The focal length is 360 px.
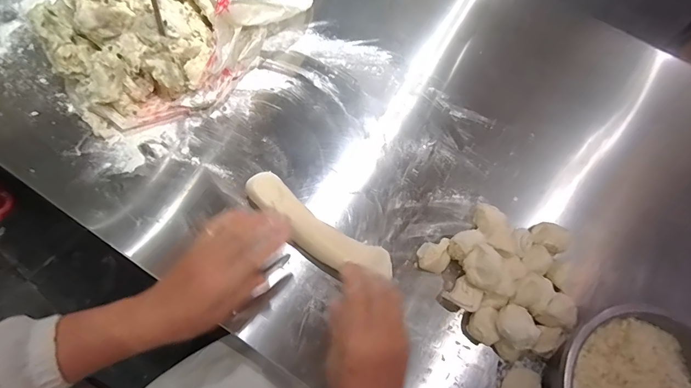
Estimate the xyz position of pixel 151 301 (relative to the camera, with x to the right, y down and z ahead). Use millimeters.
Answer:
(-185, 102, 344)

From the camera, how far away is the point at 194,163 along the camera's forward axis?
49.1cm

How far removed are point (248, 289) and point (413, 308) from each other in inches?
8.10

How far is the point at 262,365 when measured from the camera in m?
0.479

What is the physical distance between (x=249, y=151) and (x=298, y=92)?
124mm

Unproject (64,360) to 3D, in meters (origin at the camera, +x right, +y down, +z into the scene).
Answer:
(-0.239, 0.142, 0.308)

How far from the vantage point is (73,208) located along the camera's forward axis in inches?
17.97

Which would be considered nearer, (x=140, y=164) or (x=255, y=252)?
(x=255, y=252)

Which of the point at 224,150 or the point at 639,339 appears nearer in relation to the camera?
the point at 639,339

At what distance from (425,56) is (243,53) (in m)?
0.940

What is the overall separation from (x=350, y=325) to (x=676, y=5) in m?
2.308

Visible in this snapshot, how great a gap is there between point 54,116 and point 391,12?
3.526 feet

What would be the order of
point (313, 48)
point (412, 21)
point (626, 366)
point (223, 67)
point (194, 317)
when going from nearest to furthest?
point (194, 317) → point (626, 366) → point (223, 67) → point (313, 48) → point (412, 21)

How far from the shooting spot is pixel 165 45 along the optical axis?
0.465m

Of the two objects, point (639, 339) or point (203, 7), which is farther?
point (203, 7)

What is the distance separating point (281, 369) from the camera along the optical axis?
0.484 meters

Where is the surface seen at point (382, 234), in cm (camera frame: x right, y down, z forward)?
(5.0, 5.5, 48.5)

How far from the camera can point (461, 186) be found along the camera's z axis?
20.63 inches

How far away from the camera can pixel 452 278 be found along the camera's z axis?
0.465 m

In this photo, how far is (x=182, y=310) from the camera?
13.18 inches

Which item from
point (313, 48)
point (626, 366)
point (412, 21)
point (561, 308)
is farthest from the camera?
point (412, 21)

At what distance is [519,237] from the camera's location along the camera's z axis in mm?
469

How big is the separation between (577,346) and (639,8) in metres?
2.185
